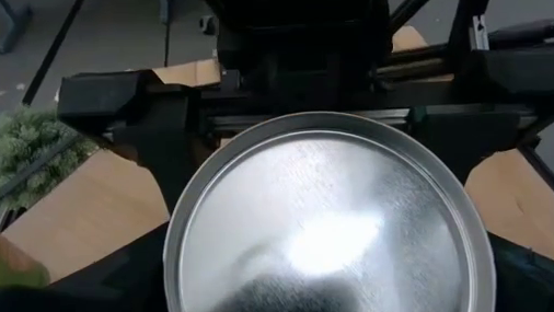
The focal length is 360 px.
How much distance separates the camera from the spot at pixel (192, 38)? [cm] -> 248.3
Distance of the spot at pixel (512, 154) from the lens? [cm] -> 49.6
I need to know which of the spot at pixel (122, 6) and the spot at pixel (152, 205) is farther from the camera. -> spot at pixel (122, 6)
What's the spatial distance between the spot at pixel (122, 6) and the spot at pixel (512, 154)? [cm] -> 317.6
